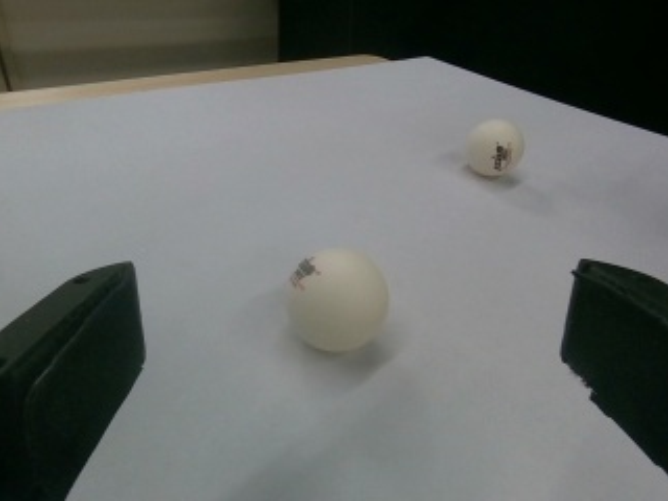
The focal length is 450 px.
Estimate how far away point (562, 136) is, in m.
0.42
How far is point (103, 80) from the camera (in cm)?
142.3
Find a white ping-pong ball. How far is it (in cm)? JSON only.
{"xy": [339, 297], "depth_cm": 16.0}
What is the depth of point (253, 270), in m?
0.22
